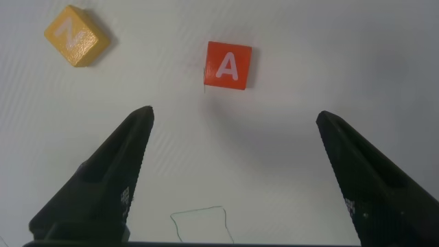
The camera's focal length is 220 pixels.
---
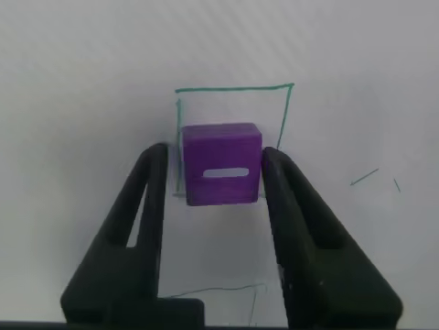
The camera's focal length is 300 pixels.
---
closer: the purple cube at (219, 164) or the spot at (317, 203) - The spot at (317, 203)
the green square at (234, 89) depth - 120 millimetres
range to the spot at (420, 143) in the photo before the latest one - 176 millimetres
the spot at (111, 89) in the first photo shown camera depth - 177 millimetres
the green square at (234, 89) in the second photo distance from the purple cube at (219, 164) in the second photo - 33 millimetres
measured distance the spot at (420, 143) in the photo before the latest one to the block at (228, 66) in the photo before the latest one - 166 millimetres
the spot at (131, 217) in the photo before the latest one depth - 208 millimetres
